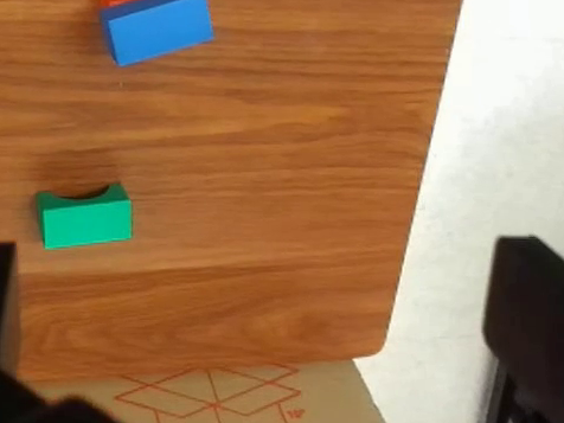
Is the blue block seen at (x=160, y=27) out past 1000 mm from the camera?
a: No b: Yes
a: No
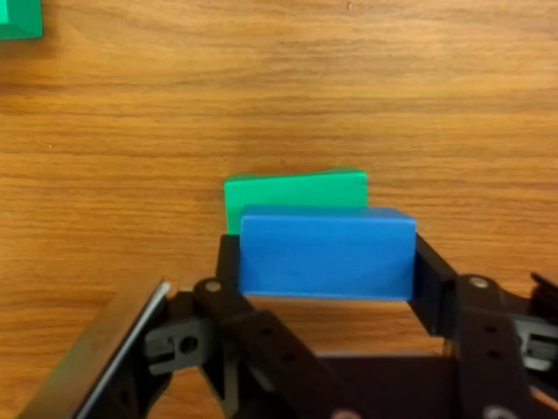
Is the spot at pixel (x=82, y=25) out past 290 mm from the camera?
a: Yes b: No
b: No
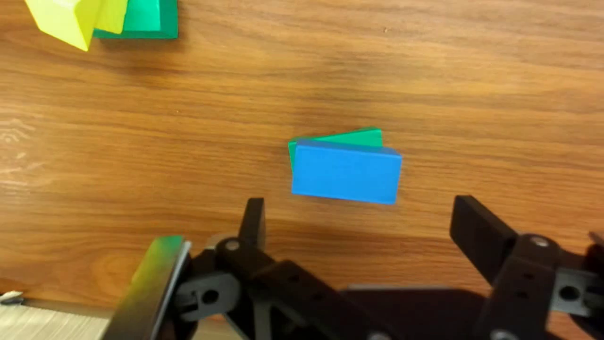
Is the spot at pixel (x=33, y=86) out past 590 mm from the camera?
a: No b: Yes
a: No
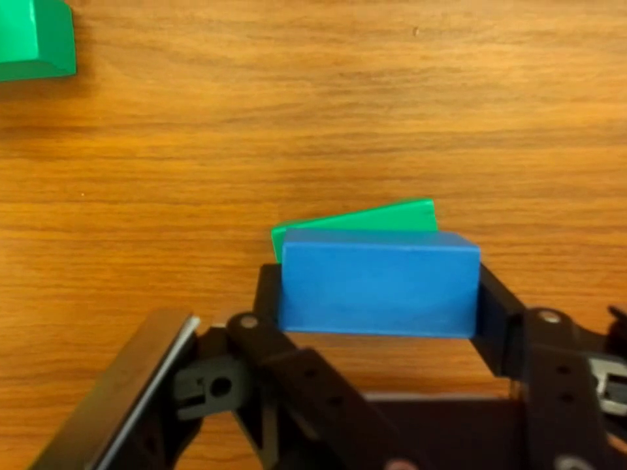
Is the toy block seen at (x=379, y=284) out past 400 mm from the camera?
a: Yes b: No
b: No
